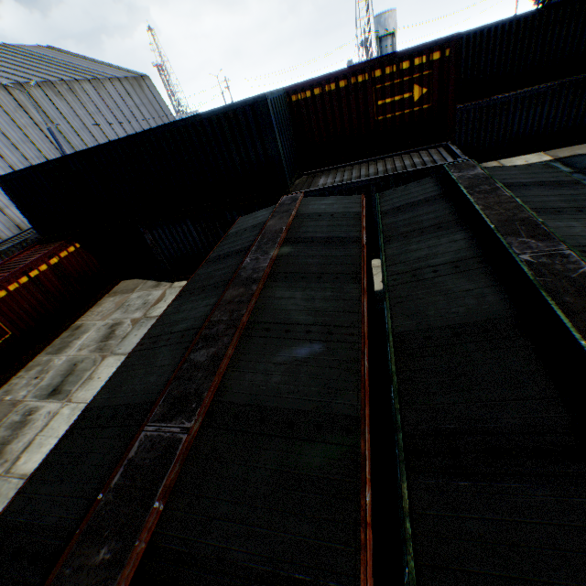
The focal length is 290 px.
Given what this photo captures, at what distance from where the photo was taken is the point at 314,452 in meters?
2.35

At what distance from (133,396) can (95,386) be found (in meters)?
7.59

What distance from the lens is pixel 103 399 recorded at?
348 cm

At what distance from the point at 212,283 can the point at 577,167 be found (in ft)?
55.9

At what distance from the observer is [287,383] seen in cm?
291

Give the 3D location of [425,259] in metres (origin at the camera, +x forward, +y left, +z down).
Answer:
(4.05, -1.83, -0.46)

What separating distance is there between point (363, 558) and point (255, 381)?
1.59 m

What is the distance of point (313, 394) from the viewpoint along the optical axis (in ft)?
9.11

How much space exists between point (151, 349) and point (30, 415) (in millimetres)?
8334

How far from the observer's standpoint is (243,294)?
398 centimetres

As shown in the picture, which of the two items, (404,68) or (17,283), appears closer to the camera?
(404,68)

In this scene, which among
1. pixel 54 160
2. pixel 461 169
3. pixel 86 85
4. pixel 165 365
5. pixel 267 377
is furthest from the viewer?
pixel 86 85

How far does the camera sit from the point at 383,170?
398 inches

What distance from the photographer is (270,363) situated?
3125 mm

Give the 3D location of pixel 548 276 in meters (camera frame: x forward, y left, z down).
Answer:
(2.84, -2.48, -0.16)

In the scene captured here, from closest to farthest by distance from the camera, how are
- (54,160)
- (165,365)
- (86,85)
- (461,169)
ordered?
(165,365)
(461,169)
(54,160)
(86,85)

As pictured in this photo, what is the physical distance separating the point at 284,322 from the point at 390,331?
4.09ft

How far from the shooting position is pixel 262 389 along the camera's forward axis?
2879 mm

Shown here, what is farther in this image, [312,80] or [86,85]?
[86,85]

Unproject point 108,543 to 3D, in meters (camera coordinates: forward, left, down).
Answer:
(1.92, 1.21, 1.64)

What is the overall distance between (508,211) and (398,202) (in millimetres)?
2176

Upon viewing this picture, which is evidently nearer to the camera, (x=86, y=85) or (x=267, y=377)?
(x=267, y=377)

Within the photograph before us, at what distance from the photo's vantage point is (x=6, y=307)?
10.8 metres
